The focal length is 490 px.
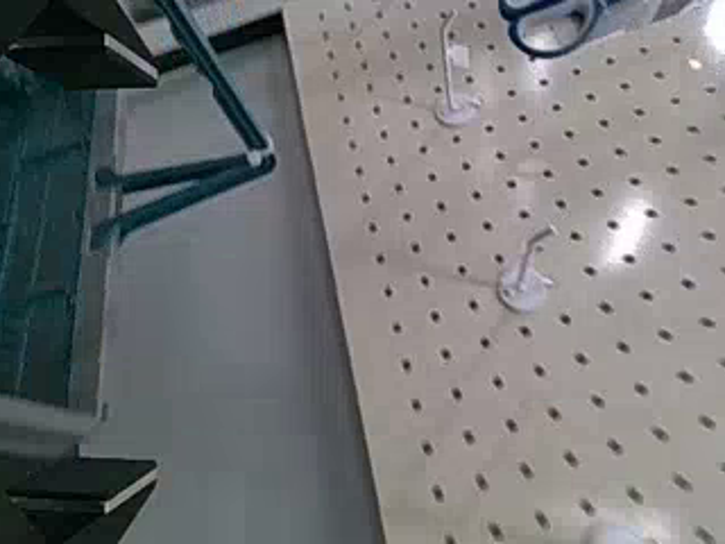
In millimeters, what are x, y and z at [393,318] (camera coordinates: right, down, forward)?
(23, 35, 364)

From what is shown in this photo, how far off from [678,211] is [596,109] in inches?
4.25

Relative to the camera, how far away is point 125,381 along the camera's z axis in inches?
17.57

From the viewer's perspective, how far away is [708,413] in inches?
11.30

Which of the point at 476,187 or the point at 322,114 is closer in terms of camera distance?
the point at 476,187

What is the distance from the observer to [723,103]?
0.360 m

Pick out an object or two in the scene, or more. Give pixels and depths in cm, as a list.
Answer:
- crate (32, 227): 33.5 cm

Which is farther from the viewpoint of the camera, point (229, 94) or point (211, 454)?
point (211, 454)

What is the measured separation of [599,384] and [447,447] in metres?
0.108

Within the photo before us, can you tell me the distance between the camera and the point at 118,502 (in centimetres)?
11.3

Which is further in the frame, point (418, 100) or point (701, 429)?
point (418, 100)

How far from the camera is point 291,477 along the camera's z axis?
0.378 meters

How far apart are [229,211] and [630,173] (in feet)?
1.170

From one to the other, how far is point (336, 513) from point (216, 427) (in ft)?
0.404

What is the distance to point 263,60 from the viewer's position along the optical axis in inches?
21.81

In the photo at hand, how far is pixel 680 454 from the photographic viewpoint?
283 mm

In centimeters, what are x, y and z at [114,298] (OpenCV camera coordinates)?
(-14.5, 1.5, 29.9)

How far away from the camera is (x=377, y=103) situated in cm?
44.6
